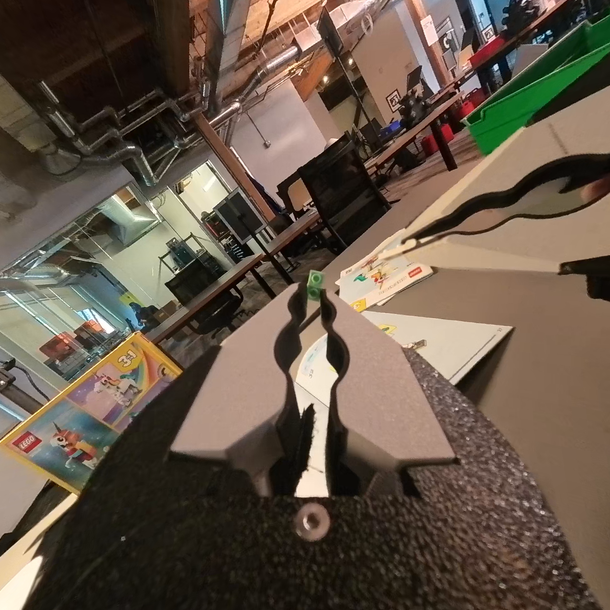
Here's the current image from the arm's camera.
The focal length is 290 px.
(1) In the actual world, the spot at pixel (573, 443) is how far from the spot at pixel (50, 115)?
[a] 431cm
[b] 212cm
Solution: [a] 431cm
(2) In the actual world, the spot at pixel (570, 35) is how far from the spot at pixel (517, 63)?
[a] 653cm
[b] 409cm
Solution: [b] 409cm
(3) In the actual world, the spot at pixel (608, 517) is how far from the spot at pixel (420, 97)?
[a] 780cm
[b] 182cm
[c] 1612cm
[d] 377cm
Solution: [d] 377cm
